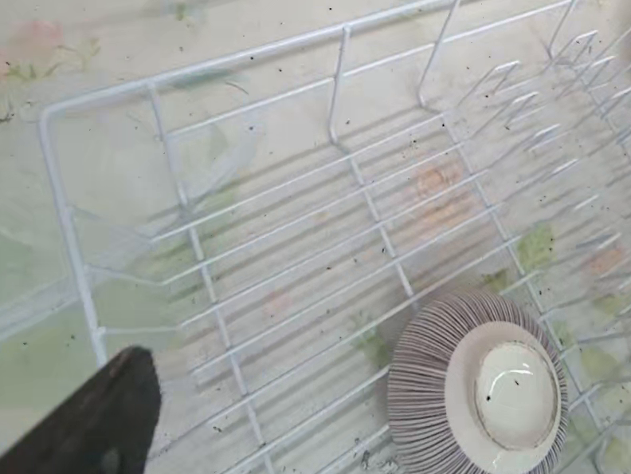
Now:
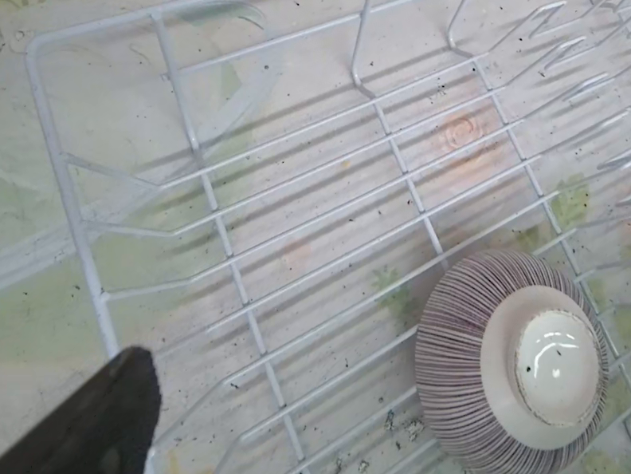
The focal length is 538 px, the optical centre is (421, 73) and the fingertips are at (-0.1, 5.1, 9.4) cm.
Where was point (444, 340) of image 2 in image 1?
[413, 375]
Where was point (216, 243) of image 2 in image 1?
[202, 293]
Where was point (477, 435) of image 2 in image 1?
[443, 465]
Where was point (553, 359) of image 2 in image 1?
[510, 387]
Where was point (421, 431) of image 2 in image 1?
[395, 470]
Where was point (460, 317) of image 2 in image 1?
[427, 353]
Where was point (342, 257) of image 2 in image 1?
[318, 301]
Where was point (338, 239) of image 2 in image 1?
[316, 287]
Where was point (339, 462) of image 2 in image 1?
out of view
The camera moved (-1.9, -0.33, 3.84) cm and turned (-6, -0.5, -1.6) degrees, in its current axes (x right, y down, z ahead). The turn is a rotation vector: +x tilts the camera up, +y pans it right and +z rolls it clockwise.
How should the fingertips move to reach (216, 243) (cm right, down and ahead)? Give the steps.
Match in image 1: (202, 293)
Lens distortion: small, but non-square pixels can throw off triangulation
Depth by eye ≈ 31.3 cm
Right of the camera ≈ -11.9 cm
Down from the camera ≈ 9.3 cm
Offset = (right, down, depth) − fingertips = (-11.9, 9.3, 31.3) − (-0.1, 5.1, 9.4) = (-11.8, 4.2, 21.9) cm
If I closed now, would that point be between the fingertips? no
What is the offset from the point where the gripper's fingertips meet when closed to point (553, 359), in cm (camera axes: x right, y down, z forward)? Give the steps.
Match in image 1: (510, 387)
Lens distortion: small
Corrected for the turn = (510, 387) rotated by (6, 0.5, 1.6) degrees = (502, 318)
Shift in x = 502 − 553 = -51 px
Pixels from centre = 502 − 421 = 81 px
Depth = (focal length × move right − pixels from centre × move ahead) / shift = (538 × (-1.9) − 81 × 3.84) / (-51) = (-1022.2 − 311.04) / (-51) = -1333.24 / (-51) = 26.1 cm
Right of the camera ≈ 6.4 cm
Down from the camera ≈ 13.0 cm
Offset = (right, down, depth) − fingertips = (6.4, 13.0, 26.1) − (-0.1, 5.1, 9.4) = (6.5, 7.9, 16.7) cm
If I closed now, would that point be between the fingertips? no
